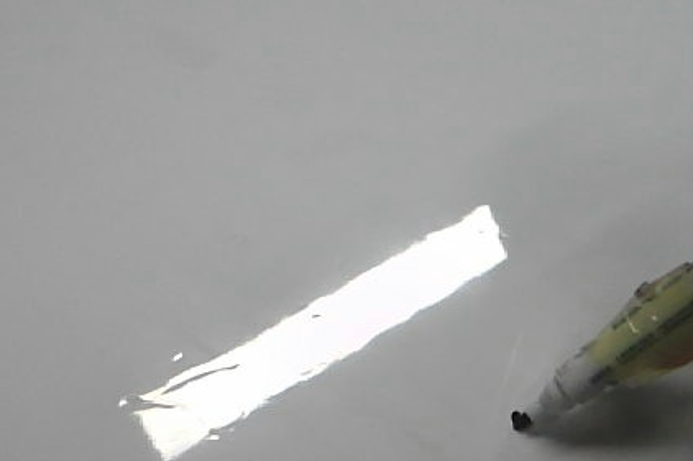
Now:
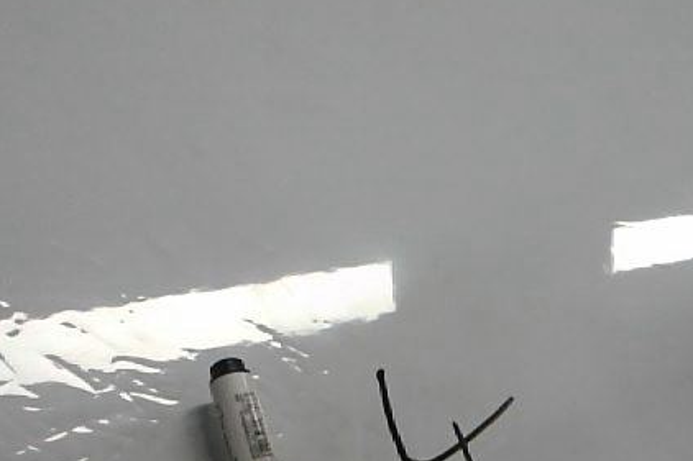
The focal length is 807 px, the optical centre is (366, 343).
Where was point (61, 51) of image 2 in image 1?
[70, 189]
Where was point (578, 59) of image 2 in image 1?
out of view
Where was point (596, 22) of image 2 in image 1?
out of view
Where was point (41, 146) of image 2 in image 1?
[82, 300]
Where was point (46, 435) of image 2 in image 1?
out of view
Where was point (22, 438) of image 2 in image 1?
out of view
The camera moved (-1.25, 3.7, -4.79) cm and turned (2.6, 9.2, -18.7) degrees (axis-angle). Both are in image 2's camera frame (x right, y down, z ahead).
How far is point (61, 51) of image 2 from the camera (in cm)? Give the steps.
Match in image 1: (70, 189)
Lens distortion: small
Without the rotation = (70, 189) rotated by (-2.6, -9.2, 18.7) degrees = (-16, 103)
Parallax in x = -16 - 61 = -77 px
Pixels from centre = -16 - 366 = -382 px
Depth = (focal length × move right - pixels from centre × move ahead) / parallax = (807 × (-1.25) - (-382) × (-4.79)) / (-77) = (-1008.75 - 1829.78) / (-77) = -2838.53 / (-77) = 36.9 cm
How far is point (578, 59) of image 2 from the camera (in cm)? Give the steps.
Match in image 1: out of view, so can't triangulate
Estimated depth ≈ 49.4 cm
